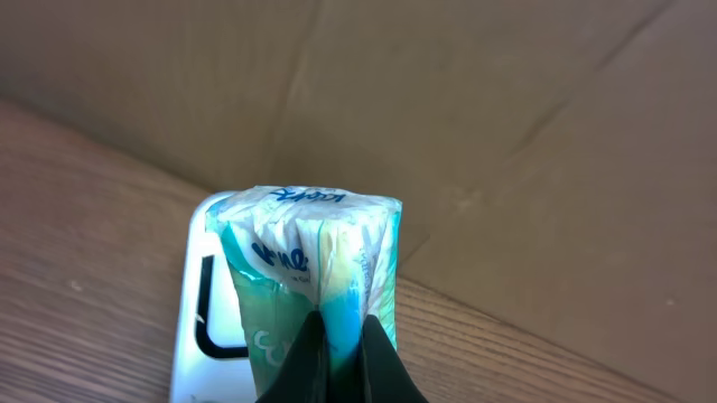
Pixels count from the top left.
Pixel [204, 150] sits 309 mm from the camera.
Pixel [667, 96] sits 187 mm from the camera.
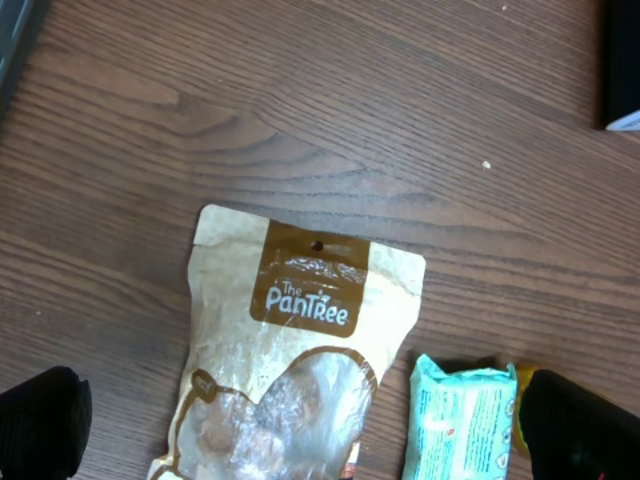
Pixel [275, 148] sits 290 mm from the camera.
Pixel [491, 199] sits 322 mm from the camera.
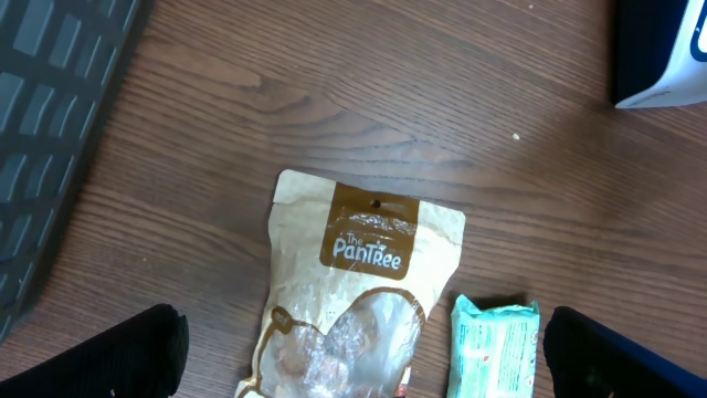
Pixel [614, 184] sits 326 mm from the camera.
Pixel [645, 201] sits 332 mm from the camera.
